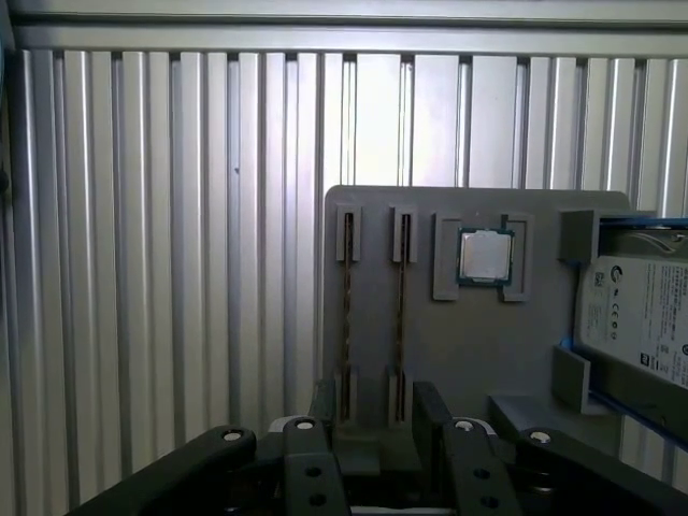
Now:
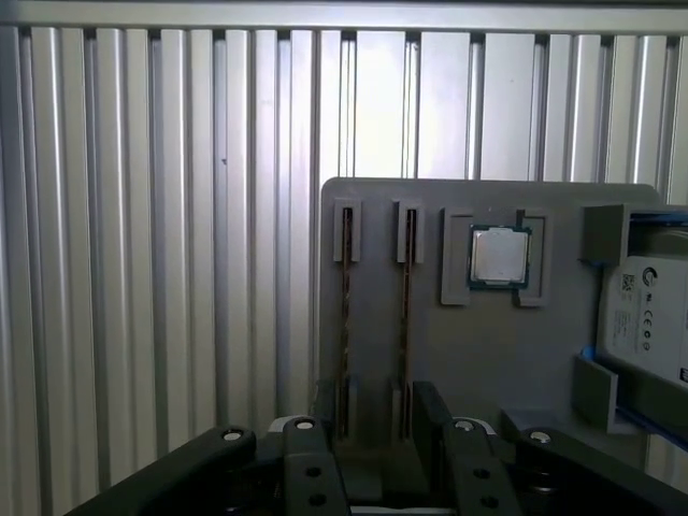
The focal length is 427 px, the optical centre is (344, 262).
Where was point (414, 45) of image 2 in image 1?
[408, 66]
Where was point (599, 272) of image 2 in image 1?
[576, 270]
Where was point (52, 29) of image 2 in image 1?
[83, 52]
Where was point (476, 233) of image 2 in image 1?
[464, 236]
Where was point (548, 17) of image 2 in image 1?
[529, 42]
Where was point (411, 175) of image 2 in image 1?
[406, 182]
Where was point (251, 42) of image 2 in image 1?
[261, 63]
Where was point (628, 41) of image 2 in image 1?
[601, 63]
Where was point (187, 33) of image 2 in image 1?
[204, 56]
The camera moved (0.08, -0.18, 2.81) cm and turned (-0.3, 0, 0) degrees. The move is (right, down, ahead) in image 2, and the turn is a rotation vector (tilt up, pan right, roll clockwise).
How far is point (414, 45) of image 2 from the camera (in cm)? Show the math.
In image 1: (408, 66)
Lens distortion: small
Corrected for the turn = (408, 66) rotated by (0.3, 0, 0) degrees = (408, 63)
Shift in y = 63 - 45 = 18 px
Pixels from centre = 63 - 262 = -199 px
Depth = (focal length * move down - pixels from centre * move ahead) / shift = (427 * (-0.18) - (-199) * 2.81) / 18 = (-76.86 - (-559.19)) / 18 = 482.33 / 18 = 26.8 cm
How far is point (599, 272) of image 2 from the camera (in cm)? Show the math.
In image 1: (576, 270)
Lens distortion: small
Corrected for the turn = (576, 270) rotated by (0.3, 0, 0) degrees = (576, 268)
Shift in x = 576 - 599 = -23 px
Pixels from centre = 576 - 344 = 232 px
Depth = (focal length * move right - pixels from centre * move ahead) / shift = (427 * 0.08 - 232 * 2.81) / (-23) = (34.16 - 651.92) / (-23) = -617.76 / (-23) = 26.9 cm
